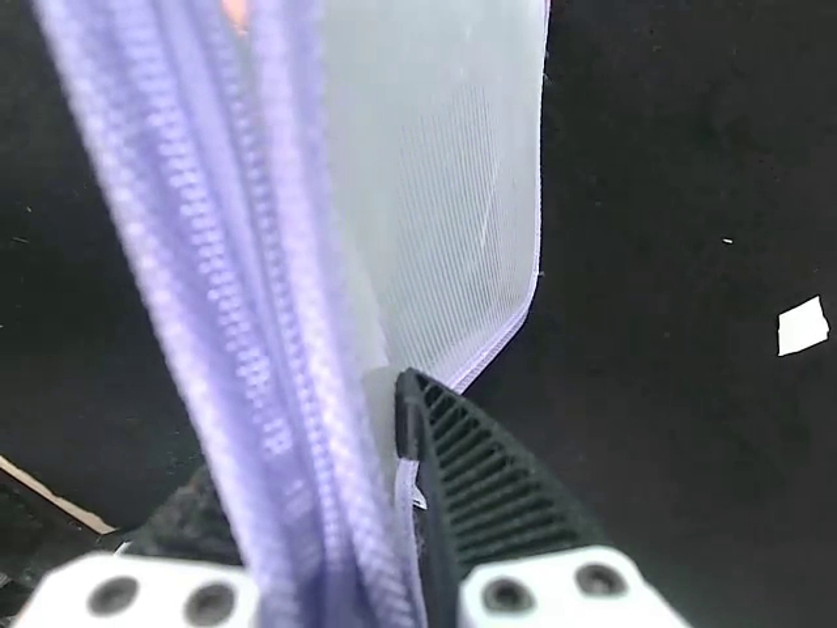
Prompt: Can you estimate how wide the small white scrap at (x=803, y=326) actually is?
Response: 2.3 cm

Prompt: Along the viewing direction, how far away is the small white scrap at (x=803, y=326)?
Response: 27.0 cm

